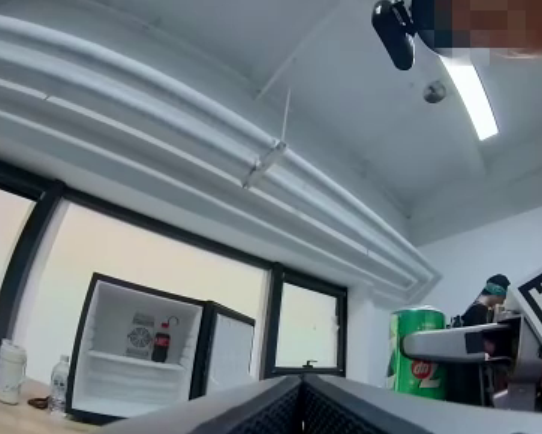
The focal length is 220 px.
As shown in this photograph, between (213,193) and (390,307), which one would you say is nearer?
(213,193)

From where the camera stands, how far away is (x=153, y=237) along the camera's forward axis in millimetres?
1466

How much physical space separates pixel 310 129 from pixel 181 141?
1.529 meters

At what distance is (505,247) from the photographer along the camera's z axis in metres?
1.687

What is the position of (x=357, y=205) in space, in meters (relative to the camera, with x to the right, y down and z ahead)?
(0.565, -0.085, 1.437)

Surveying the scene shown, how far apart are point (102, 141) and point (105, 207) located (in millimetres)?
406

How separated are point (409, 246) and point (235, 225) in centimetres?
149.3

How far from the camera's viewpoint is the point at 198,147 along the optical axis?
1187 mm

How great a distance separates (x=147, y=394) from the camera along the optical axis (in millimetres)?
667

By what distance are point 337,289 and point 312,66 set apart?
212.6cm

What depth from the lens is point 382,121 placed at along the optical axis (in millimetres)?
2155

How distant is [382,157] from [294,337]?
2224mm

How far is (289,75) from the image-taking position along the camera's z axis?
1950 mm

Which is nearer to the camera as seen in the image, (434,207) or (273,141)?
(273,141)

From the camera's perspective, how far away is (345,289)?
2.197 metres

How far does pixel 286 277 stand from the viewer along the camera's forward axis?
1857mm

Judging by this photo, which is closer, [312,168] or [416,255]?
[312,168]

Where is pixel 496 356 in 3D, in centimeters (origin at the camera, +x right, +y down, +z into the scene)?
(19.7, 11.5, 11.6)

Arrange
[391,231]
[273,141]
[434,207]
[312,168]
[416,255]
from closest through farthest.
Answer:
[273,141] → [312,168] → [391,231] → [416,255] → [434,207]

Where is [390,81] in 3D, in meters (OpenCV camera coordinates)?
(1.044, -1.287, 1.811)

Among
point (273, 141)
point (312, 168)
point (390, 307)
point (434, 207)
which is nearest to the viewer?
point (273, 141)

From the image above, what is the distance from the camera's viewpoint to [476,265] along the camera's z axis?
187.7 cm

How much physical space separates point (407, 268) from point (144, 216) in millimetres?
2501
